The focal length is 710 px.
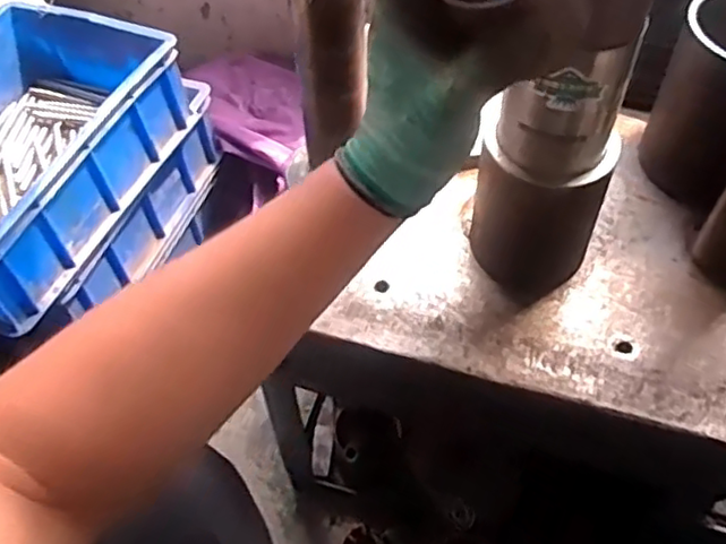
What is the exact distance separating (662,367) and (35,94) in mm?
912

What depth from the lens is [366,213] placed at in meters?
0.392

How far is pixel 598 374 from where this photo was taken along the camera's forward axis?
0.622 m

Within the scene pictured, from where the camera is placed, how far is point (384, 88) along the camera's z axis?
0.360m

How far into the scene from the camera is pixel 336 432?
1017 millimetres

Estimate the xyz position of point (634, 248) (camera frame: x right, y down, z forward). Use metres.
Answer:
(0.270, -0.028, 0.691)

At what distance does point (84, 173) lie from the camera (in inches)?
33.34

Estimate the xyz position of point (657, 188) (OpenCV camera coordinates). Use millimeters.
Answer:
(311, -91, 724)

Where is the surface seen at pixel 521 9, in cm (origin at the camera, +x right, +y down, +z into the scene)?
(7.3, -12.1, 30.7)

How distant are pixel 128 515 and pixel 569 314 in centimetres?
41.2

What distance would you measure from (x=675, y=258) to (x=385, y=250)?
0.928ft

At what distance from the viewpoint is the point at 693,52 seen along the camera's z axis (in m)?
0.625

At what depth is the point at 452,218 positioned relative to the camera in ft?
2.351

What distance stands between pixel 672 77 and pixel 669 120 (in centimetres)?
4.4

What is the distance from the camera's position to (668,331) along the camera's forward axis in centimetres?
63.9

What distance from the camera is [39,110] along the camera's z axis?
1.020 metres
